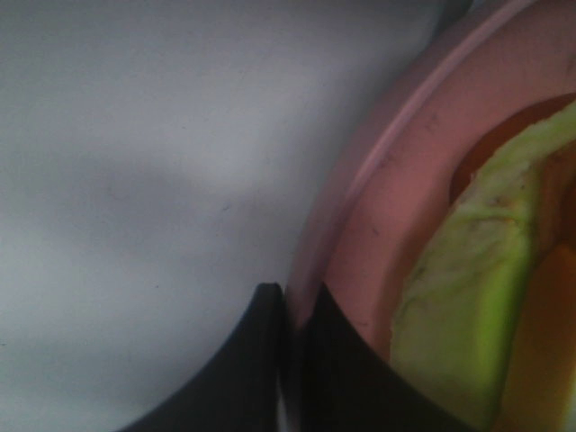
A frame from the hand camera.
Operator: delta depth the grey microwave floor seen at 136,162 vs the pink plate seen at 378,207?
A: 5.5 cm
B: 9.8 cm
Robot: A
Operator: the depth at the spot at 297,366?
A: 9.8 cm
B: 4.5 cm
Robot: A
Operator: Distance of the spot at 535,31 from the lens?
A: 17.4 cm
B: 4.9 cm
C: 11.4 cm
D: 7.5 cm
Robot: C
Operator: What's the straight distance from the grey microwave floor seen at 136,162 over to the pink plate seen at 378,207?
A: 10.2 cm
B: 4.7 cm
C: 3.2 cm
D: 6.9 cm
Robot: A
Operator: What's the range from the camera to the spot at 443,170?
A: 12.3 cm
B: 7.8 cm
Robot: A
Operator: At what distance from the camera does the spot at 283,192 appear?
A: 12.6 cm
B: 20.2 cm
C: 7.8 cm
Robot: B
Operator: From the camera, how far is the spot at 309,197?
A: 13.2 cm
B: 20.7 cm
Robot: B
